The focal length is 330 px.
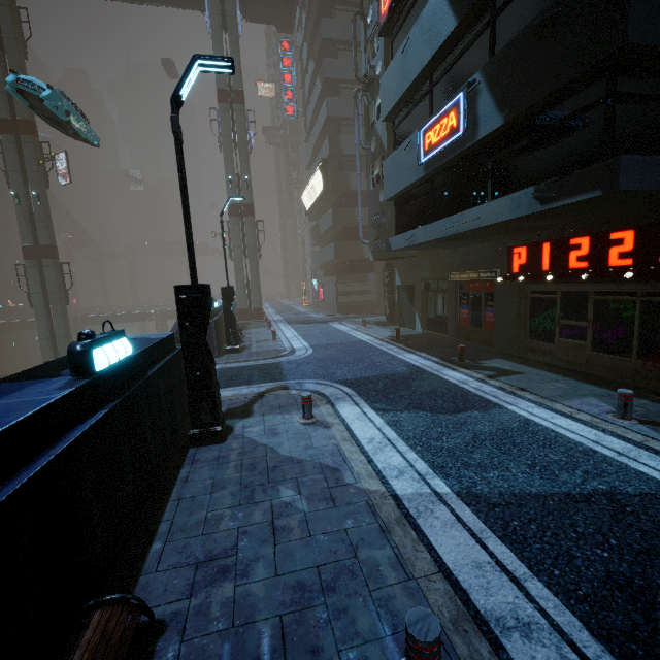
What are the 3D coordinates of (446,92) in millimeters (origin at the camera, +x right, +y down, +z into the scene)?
(3304, -6770, 9398)

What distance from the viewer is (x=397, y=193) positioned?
1222 cm

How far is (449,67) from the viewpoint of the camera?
9.04 metres

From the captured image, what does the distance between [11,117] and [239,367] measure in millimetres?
28477

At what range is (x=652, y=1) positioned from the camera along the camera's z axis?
15.4 ft

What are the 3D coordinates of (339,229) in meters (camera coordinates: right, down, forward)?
(0.95, -9.76, 32.03)

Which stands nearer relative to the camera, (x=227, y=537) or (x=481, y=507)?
(x=227, y=537)

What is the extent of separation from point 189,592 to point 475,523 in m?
3.20

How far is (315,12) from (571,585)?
4002 centimetres

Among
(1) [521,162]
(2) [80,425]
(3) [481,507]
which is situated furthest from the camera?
(1) [521,162]

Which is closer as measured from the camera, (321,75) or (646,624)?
(646,624)

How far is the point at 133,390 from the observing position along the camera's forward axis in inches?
178

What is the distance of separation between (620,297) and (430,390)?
5.19 m

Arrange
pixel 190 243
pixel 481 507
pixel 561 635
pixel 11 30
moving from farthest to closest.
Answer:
pixel 11 30 → pixel 190 243 → pixel 481 507 → pixel 561 635

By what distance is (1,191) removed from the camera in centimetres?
6662

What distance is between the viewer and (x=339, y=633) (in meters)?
2.78

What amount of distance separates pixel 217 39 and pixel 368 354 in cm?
2958

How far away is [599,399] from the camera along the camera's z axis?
7242 millimetres

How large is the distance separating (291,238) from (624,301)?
68.0 metres

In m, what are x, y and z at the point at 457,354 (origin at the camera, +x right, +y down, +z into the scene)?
(4.70, 0.90, 12.19)

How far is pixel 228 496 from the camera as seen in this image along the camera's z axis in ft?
15.4

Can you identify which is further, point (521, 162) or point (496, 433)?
point (521, 162)

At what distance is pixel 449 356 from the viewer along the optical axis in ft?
39.2
